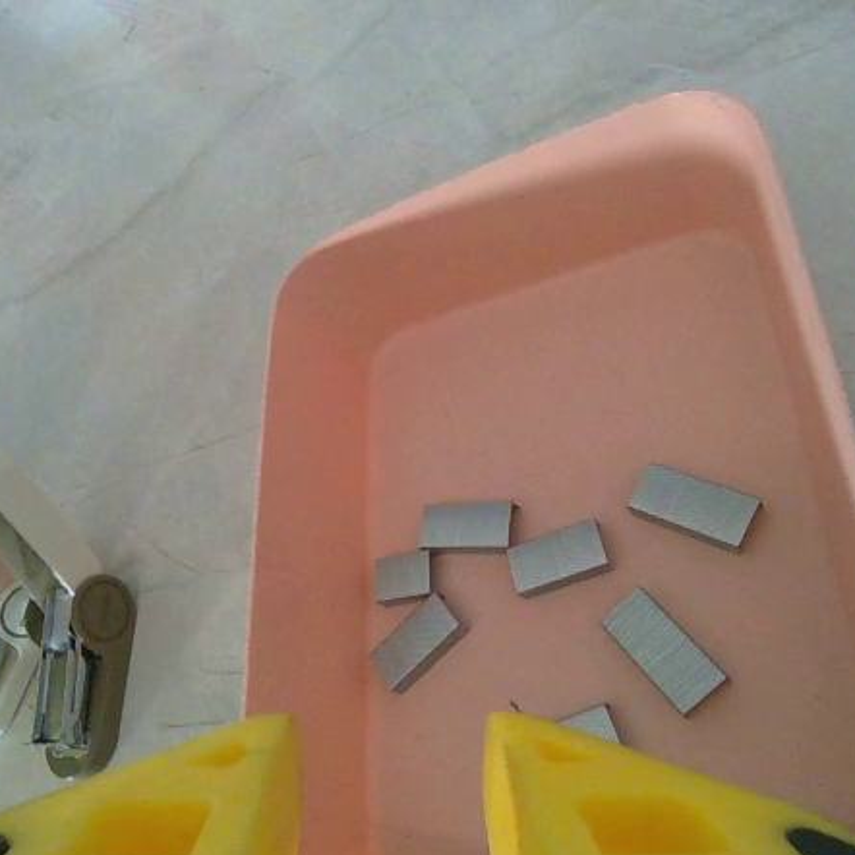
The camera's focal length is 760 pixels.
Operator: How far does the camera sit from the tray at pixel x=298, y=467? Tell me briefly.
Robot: 209 mm or so.
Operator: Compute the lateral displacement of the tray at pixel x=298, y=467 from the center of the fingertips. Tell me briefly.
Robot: That's 23 mm left.
